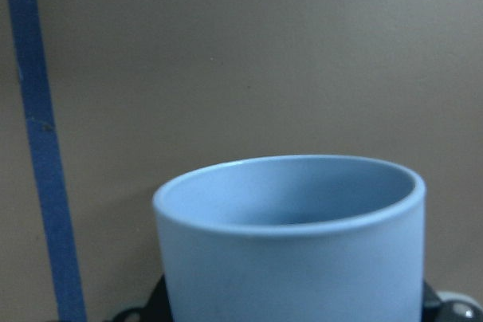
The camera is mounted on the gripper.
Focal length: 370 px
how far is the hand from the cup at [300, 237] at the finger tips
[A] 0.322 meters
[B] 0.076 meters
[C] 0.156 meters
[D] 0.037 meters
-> [B]
